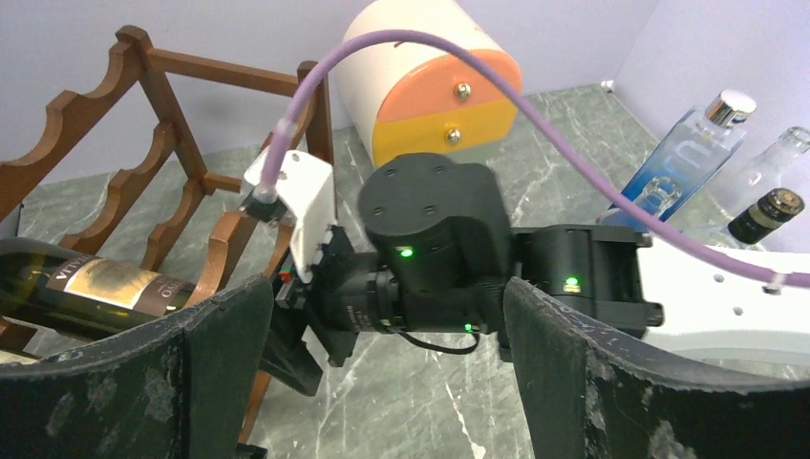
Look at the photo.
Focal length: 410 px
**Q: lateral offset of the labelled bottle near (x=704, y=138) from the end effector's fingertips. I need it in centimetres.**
30.4 cm to the right

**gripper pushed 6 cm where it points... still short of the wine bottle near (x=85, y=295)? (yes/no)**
Yes

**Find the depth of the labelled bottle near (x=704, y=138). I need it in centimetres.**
40.8 cm

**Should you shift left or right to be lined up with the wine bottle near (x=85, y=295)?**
Left

